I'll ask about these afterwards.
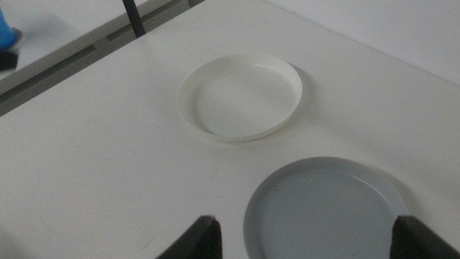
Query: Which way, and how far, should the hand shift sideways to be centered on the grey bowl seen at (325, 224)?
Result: Seen from the wrist camera, the grey bowl seen at (325, 224) is offset from the fingertips by 0.038 metres to the right.
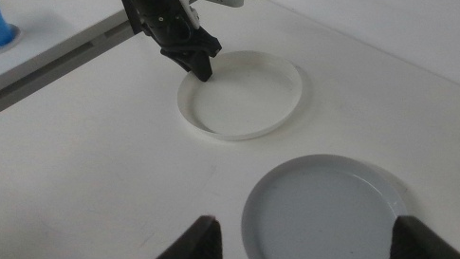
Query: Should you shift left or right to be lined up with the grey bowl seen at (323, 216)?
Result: The lateral correction needed for the grey bowl seen at (323, 216) is to the right.
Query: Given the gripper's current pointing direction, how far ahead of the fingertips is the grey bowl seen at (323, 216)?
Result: The forward distance from the fingertips along the approach axis to the grey bowl seen at (323, 216) is 0.332 metres.
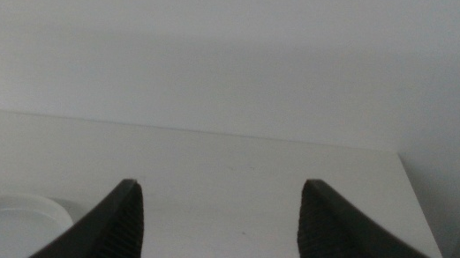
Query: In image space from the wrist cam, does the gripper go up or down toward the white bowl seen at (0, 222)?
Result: To point straight at the white bowl seen at (0, 222), the robot's hand shifts in its camera picture down.
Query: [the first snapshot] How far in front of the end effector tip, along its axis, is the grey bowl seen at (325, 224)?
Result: Depth-wise, along the approach, the grey bowl seen at (325, 224) lies in front of the fingers by 0.323 metres.
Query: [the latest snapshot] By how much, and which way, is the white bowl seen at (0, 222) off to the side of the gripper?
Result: Measured left/right from the fingertips, the white bowl seen at (0, 222) sits 0.248 metres to the left.
